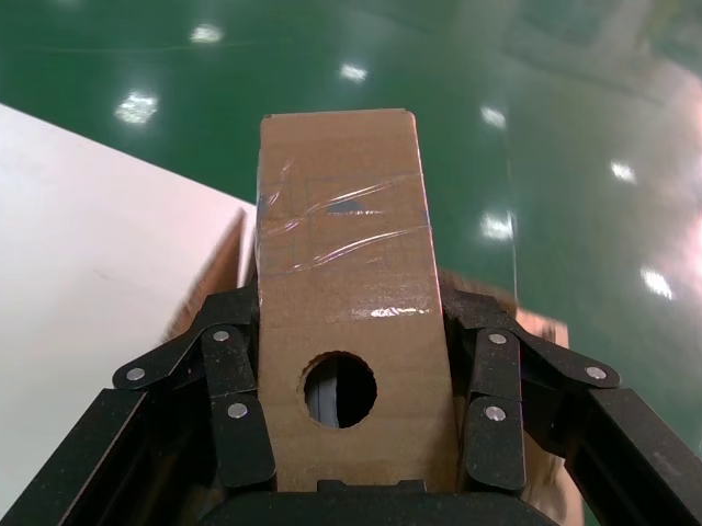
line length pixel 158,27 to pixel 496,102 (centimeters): 156
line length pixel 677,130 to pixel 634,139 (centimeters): 32
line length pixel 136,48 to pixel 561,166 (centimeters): 187
